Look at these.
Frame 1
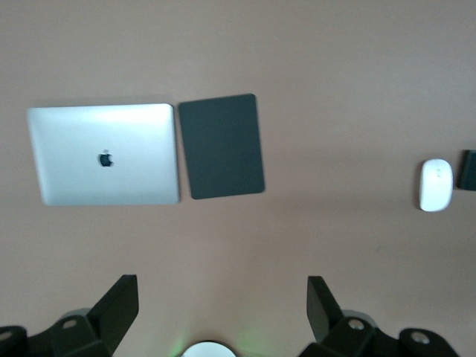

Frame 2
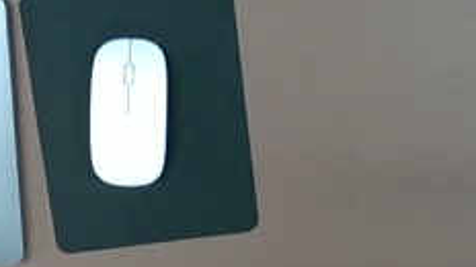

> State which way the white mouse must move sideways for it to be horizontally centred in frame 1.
left
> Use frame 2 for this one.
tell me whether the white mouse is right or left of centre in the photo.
left
